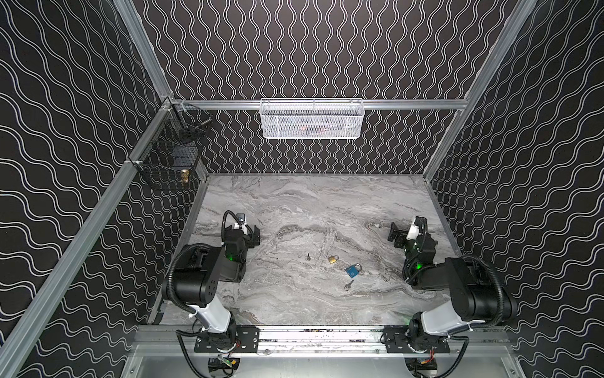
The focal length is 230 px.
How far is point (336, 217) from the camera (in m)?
1.061
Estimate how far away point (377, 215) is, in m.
1.069
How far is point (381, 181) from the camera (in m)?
1.197
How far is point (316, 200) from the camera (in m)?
1.117
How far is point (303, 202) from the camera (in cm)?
111.2
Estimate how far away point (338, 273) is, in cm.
90.2
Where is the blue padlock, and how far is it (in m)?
(354, 271), 0.899 m
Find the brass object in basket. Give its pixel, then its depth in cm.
(184, 172), 82.2 cm
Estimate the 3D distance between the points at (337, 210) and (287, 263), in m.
0.340
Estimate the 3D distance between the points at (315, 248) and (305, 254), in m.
0.048
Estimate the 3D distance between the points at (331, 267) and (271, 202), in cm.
41.4
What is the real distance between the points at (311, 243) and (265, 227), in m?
0.214
